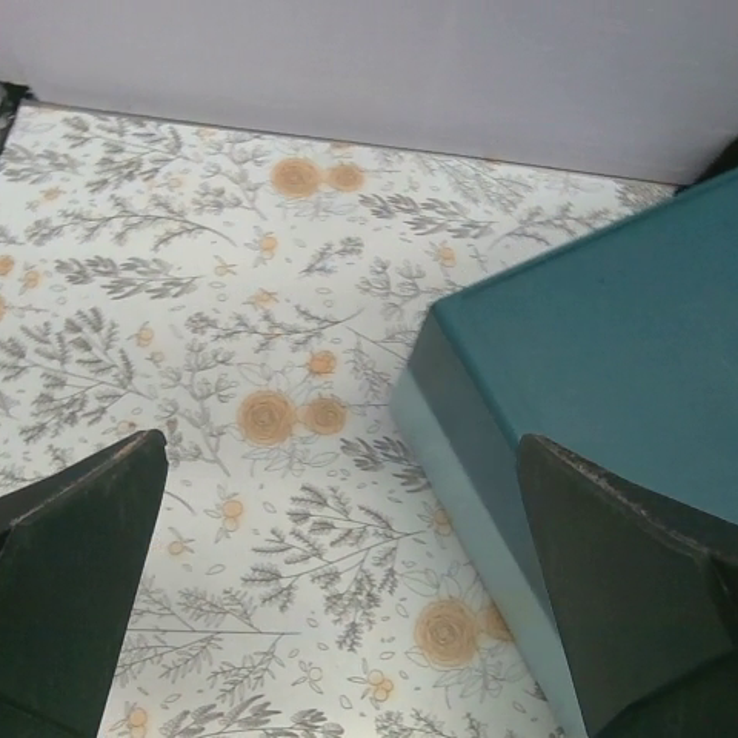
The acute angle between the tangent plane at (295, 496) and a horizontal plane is 0 deg.
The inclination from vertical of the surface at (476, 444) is 0 deg.
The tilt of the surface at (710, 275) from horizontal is 1 deg.
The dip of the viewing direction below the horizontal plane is 68 deg.
